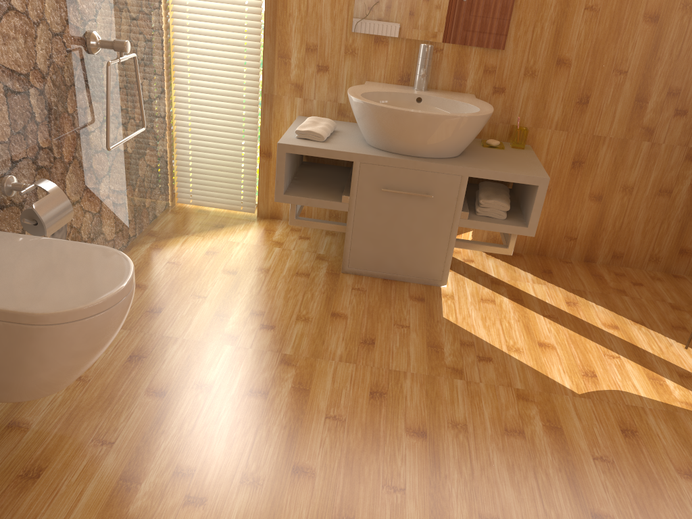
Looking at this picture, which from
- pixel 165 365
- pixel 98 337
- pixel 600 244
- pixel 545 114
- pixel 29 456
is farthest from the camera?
pixel 600 244

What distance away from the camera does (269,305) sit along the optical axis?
2438 millimetres

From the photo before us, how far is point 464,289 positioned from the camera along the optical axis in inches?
107

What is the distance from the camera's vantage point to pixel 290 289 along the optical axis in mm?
2570

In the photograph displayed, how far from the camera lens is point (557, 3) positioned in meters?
2.61

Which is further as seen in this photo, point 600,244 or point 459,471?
point 600,244

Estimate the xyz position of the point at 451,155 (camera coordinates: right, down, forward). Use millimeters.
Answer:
(450, -445, 2552)

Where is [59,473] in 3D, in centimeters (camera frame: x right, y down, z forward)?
(-76, 57, 159)

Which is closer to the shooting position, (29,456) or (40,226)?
(29,456)

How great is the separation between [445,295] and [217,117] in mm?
1433

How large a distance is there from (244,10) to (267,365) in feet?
5.48

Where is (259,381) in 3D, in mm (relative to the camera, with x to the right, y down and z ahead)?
(-289, 409, 2011)

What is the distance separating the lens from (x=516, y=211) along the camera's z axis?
8.90 feet

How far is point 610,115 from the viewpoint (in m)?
2.79

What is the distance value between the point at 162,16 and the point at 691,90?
2.42m

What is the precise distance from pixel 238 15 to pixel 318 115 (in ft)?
1.91

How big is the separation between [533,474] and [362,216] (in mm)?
1278

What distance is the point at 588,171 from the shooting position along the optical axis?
2918mm

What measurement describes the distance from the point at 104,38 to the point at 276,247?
117cm

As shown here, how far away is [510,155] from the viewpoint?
8.86 ft

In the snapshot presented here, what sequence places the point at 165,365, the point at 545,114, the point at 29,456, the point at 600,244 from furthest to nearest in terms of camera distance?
the point at 600,244 > the point at 545,114 > the point at 165,365 > the point at 29,456

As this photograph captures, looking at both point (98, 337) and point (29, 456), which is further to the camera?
point (29, 456)

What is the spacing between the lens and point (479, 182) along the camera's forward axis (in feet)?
9.86
